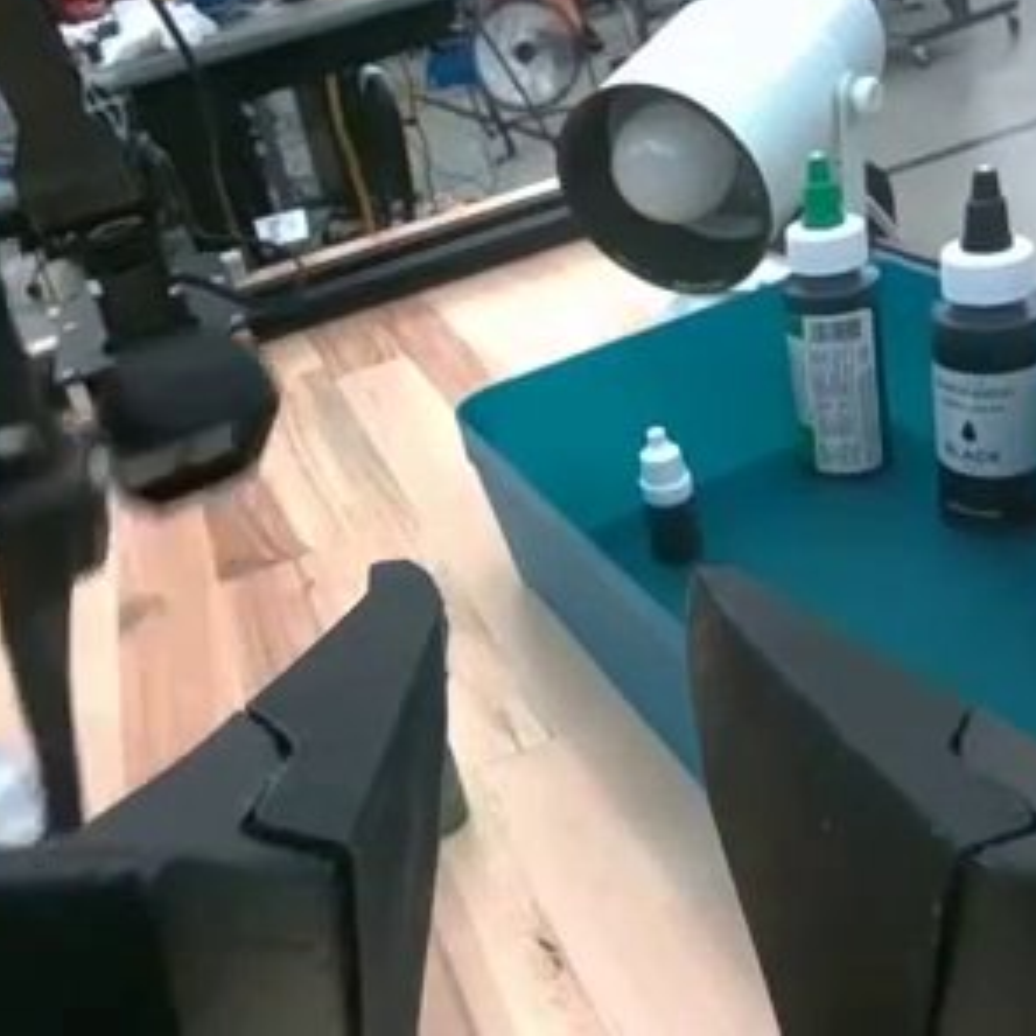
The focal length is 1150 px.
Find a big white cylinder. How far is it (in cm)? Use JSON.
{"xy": [740, 92], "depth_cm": 49.2}
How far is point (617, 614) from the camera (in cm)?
32.7
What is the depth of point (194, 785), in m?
0.066
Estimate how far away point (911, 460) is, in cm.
44.2
